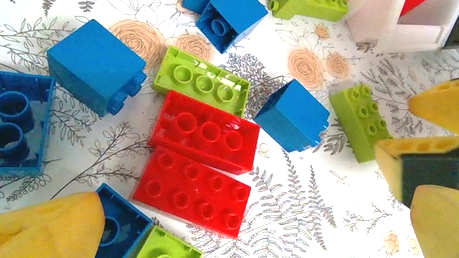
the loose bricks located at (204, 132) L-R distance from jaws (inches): 1.2 left
